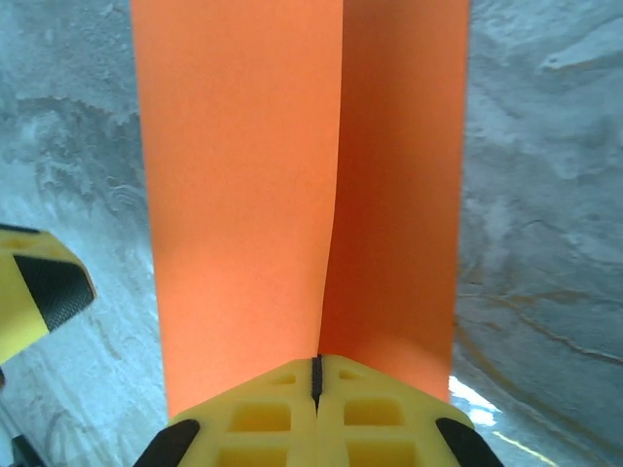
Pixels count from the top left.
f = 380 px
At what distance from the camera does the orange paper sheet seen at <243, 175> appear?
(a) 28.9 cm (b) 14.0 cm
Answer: (b) 14.0 cm
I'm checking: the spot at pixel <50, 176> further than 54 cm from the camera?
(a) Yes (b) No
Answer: (b) No
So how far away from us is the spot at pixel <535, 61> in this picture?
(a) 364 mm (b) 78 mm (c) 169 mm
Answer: (b) 78 mm
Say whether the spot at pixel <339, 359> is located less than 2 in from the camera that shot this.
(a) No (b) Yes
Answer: (a) No
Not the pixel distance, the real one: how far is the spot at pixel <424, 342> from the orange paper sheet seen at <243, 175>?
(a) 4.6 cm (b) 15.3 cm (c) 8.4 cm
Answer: (c) 8.4 cm
